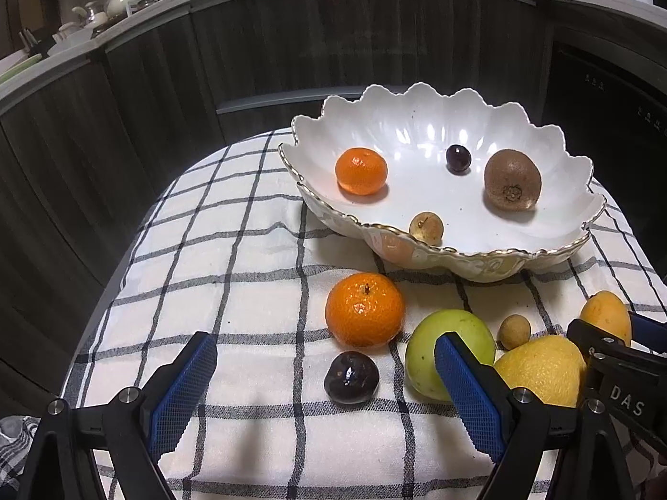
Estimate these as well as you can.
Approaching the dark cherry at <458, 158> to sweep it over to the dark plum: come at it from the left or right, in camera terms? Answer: Right
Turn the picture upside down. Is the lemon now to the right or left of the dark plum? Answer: Left
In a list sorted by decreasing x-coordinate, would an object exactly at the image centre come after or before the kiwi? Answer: After
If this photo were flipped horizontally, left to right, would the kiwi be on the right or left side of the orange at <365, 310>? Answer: Left
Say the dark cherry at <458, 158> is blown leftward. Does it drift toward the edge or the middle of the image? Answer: The middle
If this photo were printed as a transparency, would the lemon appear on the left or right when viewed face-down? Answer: Left
